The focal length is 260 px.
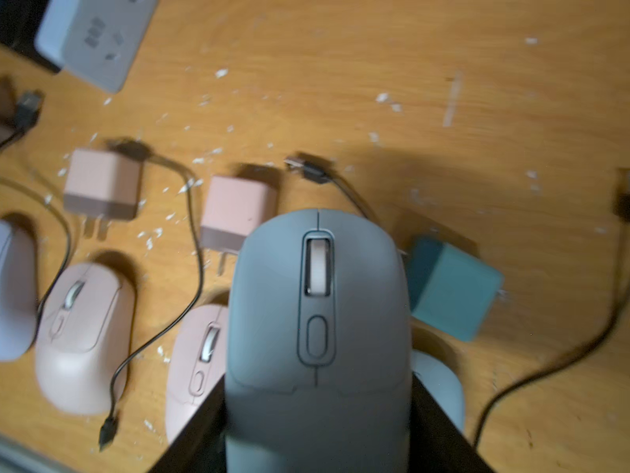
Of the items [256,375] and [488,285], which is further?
[488,285]

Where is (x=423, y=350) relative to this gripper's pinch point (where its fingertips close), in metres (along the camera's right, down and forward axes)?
(0.064, 0.015, 0.071)

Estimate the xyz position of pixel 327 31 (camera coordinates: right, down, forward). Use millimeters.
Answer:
(8, -128, 177)

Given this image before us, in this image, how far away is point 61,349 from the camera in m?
0.172

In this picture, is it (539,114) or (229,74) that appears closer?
(539,114)

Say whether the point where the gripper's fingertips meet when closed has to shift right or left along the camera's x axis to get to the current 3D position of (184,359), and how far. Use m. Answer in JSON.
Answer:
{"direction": "left", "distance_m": 0.084}

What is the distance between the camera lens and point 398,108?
16.9 centimetres

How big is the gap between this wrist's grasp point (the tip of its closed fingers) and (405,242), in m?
0.102

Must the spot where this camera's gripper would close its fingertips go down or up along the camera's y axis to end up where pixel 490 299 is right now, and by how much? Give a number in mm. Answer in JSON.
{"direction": "up", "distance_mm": 20}

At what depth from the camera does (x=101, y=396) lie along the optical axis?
18.6cm

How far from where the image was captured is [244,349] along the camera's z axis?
0.067 m

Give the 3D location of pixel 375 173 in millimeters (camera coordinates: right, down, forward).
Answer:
(38, -38, 171)

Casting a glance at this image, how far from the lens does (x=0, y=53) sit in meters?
0.232

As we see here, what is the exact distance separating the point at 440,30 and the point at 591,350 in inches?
7.57

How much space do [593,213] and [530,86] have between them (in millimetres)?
75

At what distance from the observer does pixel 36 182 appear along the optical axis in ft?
0.734

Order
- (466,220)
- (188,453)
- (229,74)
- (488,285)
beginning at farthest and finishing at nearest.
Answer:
(229,74) → (466,220) → (488,285) → (188,453)

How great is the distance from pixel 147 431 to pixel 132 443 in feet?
0.056

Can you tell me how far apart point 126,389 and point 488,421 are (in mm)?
255

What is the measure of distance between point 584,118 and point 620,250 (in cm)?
7.1

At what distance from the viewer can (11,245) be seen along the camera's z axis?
20.6cm

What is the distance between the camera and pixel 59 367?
0.566ft

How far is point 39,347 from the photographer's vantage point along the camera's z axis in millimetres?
177

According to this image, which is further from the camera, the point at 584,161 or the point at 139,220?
the point at 139,220

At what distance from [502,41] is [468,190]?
84 mm

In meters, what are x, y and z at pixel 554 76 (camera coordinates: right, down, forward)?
(0.136, -0.085, 0.153)

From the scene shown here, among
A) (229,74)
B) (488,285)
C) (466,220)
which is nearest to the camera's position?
(488,285)
